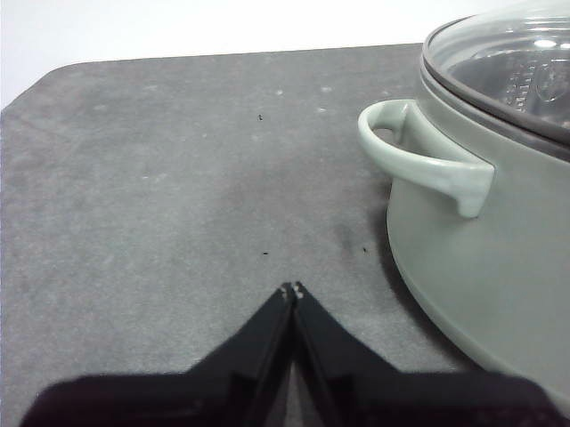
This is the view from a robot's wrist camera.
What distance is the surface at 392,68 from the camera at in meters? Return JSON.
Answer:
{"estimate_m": 0.625}
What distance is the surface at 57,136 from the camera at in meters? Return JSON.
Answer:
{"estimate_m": 0.475}
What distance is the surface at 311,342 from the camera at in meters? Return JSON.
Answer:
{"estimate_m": 0.091}
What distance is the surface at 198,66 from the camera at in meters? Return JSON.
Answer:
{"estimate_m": 0.670}
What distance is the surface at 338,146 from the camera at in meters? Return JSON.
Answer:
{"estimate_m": 0.432}
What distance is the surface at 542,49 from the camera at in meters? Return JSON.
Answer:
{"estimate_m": 0.278}
